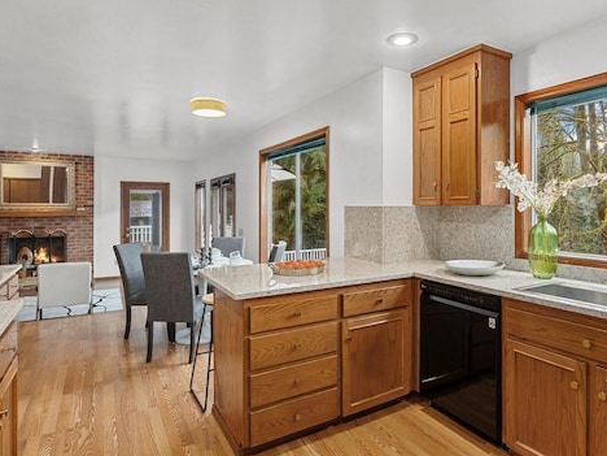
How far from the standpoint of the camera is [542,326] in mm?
1922

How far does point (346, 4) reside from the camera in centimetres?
213

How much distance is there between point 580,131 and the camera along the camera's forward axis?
2478 mm

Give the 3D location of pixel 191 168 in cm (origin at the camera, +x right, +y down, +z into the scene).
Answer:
(-240, -131, 928)

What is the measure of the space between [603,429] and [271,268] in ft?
6.64

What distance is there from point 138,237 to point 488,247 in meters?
7.88

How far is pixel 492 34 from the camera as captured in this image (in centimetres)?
242

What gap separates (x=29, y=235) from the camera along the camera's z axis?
817cm

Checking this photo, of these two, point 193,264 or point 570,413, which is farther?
point 193,264

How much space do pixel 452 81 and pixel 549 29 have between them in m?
0.66

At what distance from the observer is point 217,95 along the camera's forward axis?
3.95 meters

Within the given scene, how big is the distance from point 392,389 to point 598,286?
4.56 ft

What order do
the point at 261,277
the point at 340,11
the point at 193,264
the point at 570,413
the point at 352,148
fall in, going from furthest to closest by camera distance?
the point at 193,264 → the point at 352,148 → the point at 261,277 → the point at 340,11 → the point at 570,413

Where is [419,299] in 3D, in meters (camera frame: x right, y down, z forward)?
(0.78, 0.47, 2.71)

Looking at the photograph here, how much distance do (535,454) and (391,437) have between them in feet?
2.53

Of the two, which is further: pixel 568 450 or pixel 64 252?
pixel 64 252

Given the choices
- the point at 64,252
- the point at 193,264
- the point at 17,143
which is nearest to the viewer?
the point at 193,264

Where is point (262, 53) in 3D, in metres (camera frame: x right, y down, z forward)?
(-0.27, -1.21, 2.87)

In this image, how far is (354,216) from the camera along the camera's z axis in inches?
136

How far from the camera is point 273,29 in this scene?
8.06 ft

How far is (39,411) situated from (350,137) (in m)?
2.96

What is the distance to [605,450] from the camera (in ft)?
5.51

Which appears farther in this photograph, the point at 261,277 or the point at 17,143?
the point at 17,143
